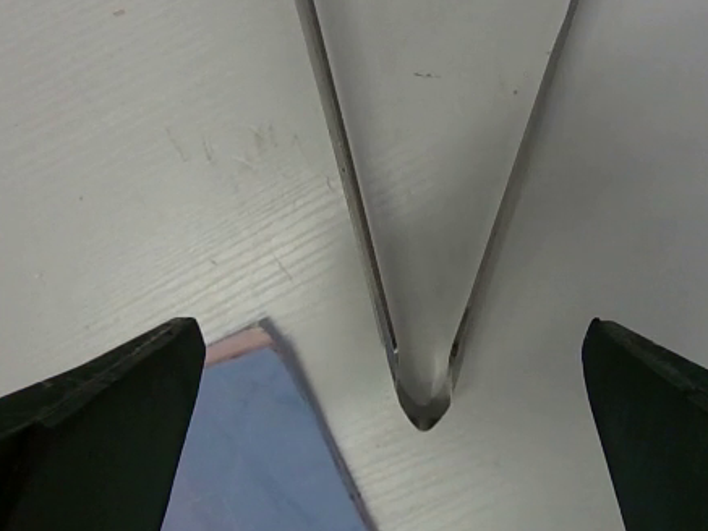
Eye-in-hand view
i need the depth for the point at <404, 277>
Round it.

10 in

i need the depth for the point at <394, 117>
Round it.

9 in

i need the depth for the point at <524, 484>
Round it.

10 in

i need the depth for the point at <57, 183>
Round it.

10 in

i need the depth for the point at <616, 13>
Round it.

9 in

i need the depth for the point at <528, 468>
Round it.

10 in

